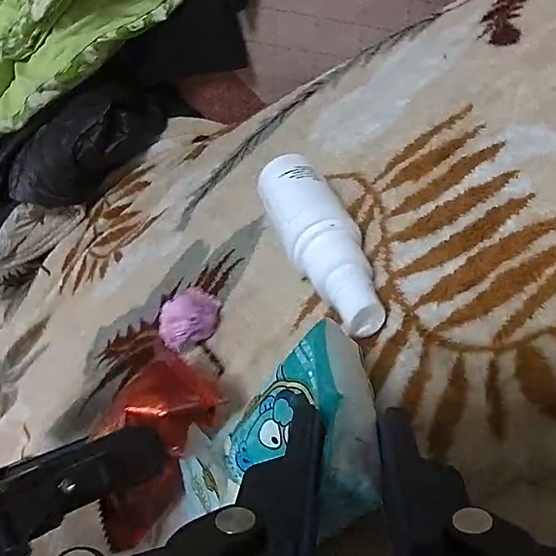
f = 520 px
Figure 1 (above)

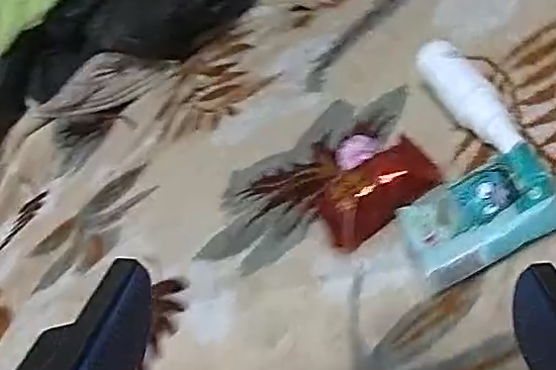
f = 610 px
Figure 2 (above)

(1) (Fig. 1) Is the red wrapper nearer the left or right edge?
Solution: Left.
